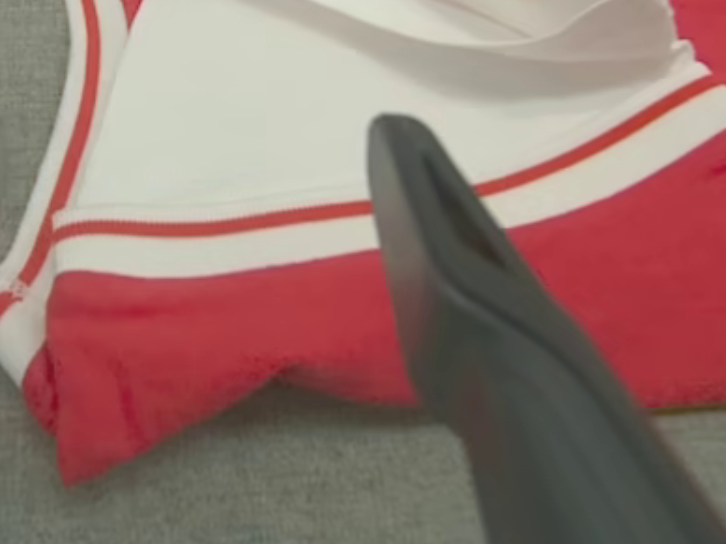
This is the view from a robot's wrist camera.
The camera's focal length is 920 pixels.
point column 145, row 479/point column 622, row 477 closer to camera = point column 622, row 477
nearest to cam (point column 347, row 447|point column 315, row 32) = point column 347, row 447
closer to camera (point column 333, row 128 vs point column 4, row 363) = point column 4, row 363
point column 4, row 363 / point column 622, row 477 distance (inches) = 5.3
